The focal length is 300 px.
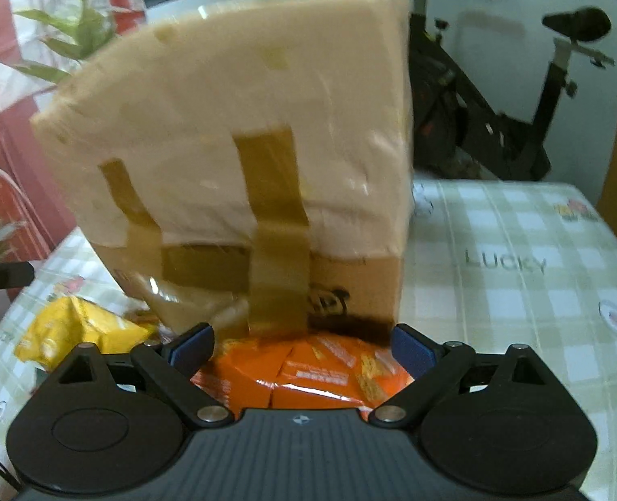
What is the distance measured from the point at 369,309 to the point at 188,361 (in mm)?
114

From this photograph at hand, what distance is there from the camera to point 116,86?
11.3 cm

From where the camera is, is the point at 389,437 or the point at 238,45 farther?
the point at 238,45

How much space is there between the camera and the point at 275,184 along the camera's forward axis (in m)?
0.135

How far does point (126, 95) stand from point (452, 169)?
4.464 ft

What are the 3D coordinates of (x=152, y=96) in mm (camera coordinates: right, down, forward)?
(-73, -73, 115)

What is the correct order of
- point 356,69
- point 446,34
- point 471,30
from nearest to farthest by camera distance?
point 356,69, point 471,30, point 446,34

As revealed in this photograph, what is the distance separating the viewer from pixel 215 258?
7.07 inches

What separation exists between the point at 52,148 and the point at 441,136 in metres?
1.238

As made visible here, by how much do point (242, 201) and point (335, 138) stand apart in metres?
0.059

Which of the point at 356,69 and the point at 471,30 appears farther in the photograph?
the point at 471,30

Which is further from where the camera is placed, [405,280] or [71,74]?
[405,280]

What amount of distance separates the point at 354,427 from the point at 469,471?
25 millimetres

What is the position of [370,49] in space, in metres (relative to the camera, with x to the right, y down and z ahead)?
(0.022, -0.069, 0.086)

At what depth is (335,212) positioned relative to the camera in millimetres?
137

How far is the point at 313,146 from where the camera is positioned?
0.387 ft

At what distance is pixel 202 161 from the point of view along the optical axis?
5.37 inches

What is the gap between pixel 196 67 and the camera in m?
0.102

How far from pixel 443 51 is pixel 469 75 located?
10.65 inches

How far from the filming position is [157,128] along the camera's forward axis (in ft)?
0.420

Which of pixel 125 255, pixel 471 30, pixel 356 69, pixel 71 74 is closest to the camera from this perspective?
pixel 356 69

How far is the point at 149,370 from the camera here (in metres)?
0.069

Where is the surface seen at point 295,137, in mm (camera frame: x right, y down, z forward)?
(-5, -46, 117)
